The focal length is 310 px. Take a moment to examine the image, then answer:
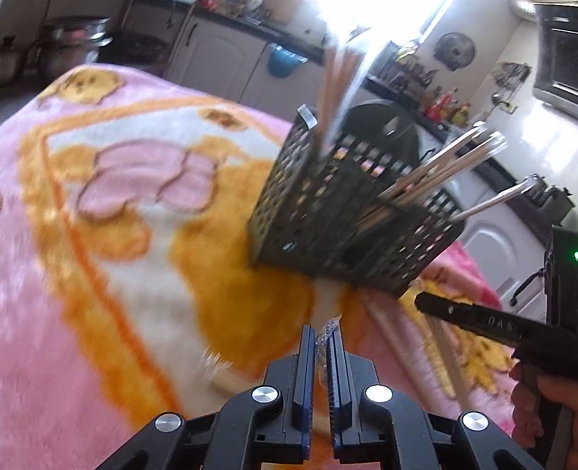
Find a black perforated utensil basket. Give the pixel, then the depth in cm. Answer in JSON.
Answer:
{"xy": [341, 208], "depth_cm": 23.6}

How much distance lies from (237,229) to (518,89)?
207.5 centimetres

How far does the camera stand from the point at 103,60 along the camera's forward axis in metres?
0.915

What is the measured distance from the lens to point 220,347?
0.183 m

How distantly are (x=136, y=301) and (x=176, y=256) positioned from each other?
5.4cm

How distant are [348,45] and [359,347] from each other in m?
0.219

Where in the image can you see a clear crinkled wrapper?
(329,331)

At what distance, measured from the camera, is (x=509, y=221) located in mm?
705

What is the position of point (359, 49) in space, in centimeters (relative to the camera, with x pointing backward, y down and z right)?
(-15.2, -10.8, 3.8)

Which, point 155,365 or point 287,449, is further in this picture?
point 155,365

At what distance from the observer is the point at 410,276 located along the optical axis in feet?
0.994

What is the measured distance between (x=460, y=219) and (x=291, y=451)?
266 millimetres

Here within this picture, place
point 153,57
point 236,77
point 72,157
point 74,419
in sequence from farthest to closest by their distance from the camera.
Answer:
point 236,77 > point 153,57 > point 72,157 > point 74,419

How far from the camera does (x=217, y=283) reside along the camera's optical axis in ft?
0.733

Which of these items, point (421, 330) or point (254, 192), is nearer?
point (421, 330)

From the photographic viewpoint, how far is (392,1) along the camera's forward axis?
63.46 inches

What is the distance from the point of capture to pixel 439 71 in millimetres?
1753

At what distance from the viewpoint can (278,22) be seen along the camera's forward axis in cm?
164.9

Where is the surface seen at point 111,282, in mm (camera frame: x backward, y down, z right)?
(-180, 29, -119)
